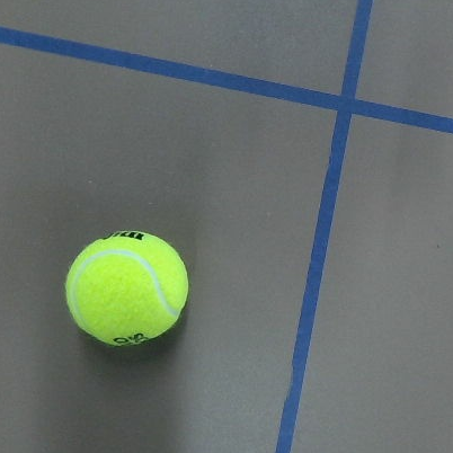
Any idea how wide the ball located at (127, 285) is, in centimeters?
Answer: Approximately 6.7 centimeters
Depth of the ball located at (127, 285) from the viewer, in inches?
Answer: Approximately 11.3 inches
